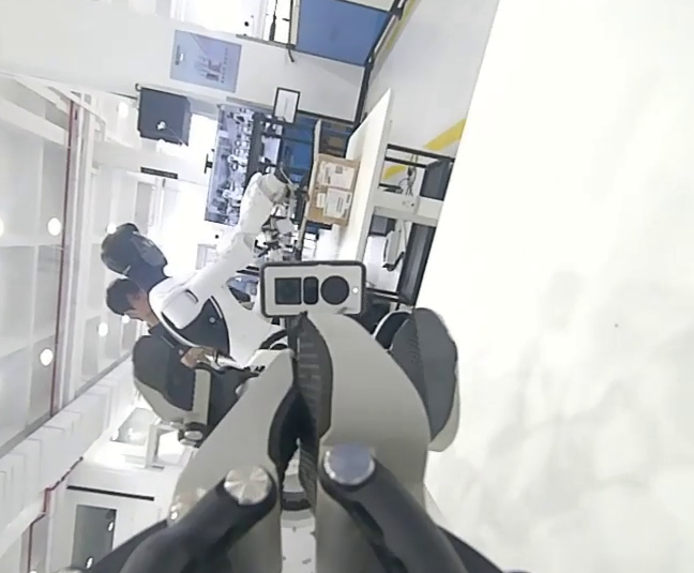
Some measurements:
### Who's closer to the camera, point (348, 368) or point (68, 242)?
Point (348, 368).

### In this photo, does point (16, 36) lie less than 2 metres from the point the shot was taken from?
No.

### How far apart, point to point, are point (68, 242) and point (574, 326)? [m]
5.08 metres.

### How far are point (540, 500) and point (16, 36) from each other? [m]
4.16 metres.

